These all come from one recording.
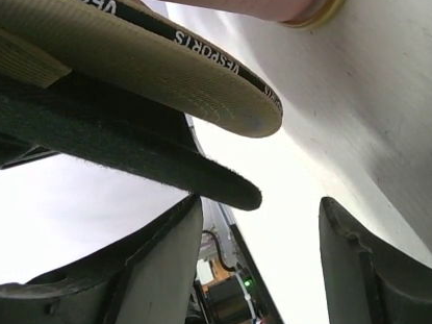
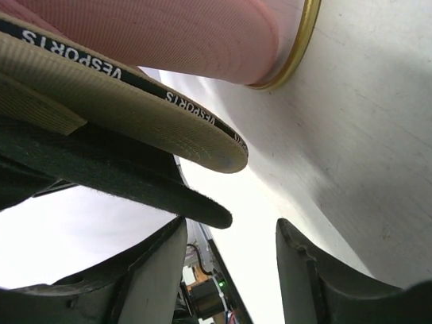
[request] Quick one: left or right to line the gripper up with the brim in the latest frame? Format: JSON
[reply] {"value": "left"}
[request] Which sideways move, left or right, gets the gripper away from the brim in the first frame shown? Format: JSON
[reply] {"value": "right"}
